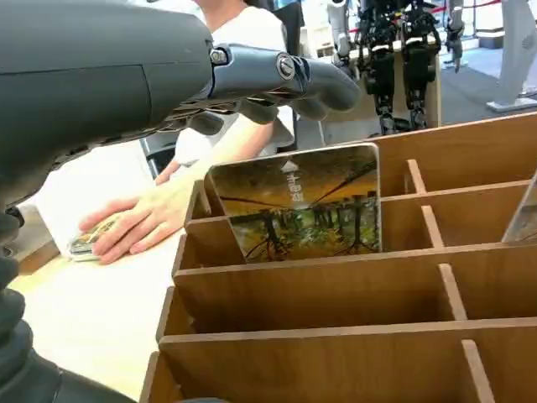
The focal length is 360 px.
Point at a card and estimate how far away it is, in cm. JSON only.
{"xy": [298, 197], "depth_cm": 12.3}
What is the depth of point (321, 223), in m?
0.131
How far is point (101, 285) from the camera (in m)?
0.362
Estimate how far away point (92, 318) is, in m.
0.317
